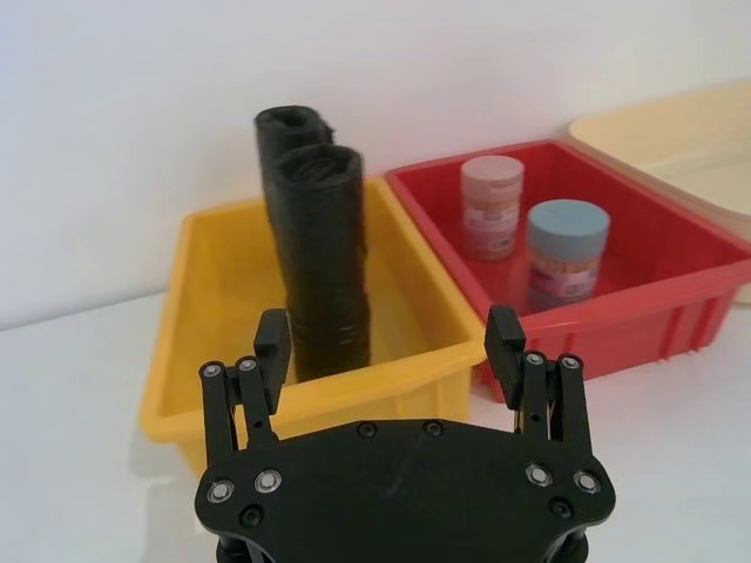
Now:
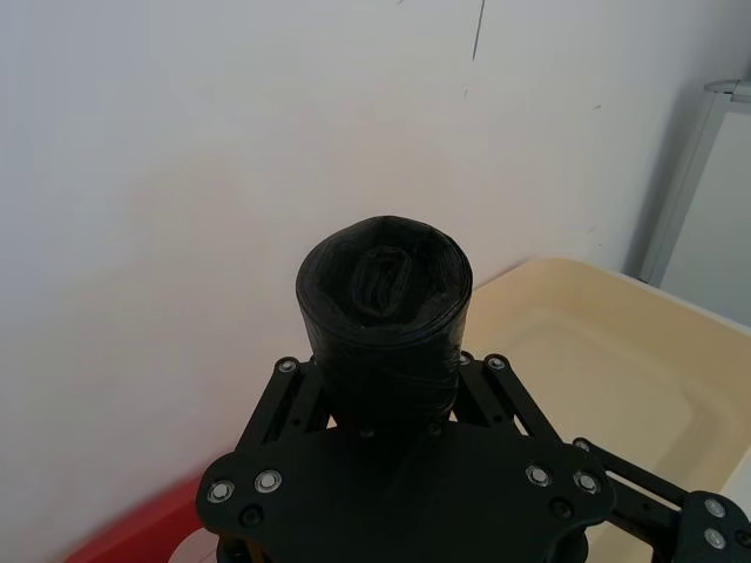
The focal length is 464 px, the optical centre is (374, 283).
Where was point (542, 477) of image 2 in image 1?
on the gripper
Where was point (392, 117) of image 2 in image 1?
out of view
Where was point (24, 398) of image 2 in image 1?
[401, 32]
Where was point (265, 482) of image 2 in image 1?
on the gripper
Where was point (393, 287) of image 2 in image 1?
moved
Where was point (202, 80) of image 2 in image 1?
out of view
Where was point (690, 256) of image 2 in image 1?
out of view
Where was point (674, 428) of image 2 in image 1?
out of view
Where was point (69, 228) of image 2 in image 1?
out of view
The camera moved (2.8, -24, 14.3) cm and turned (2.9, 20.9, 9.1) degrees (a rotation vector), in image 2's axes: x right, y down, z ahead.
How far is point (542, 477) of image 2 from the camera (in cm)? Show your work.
In image 1: it moves with the camera, so can't triangulate
Estimated depth ≈ 10.1 cm
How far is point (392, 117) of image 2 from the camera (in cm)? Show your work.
In image 1: out of view, so can't triangulate
Estimated depth ≈ 31.3 cm
